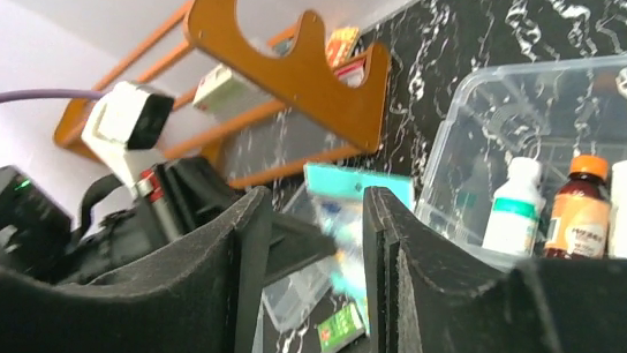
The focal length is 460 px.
Question: If a scanner read this picture from top to bottom, which of the brown orange-capped bottle at <579, 220> or the orange cap at <595, 165> would get scanned first?
Answer: the orange cap

Question: Seen through the front of a slide of this image, which side holds the white bottle at <518, 200>, left or right?
Answer: right

